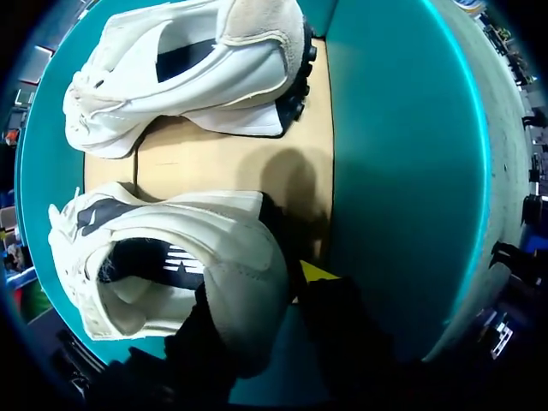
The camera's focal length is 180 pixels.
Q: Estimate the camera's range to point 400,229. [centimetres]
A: 6.1 centimetres.
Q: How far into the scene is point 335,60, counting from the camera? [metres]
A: 0.120 metres.
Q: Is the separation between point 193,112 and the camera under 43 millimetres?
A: Nope.
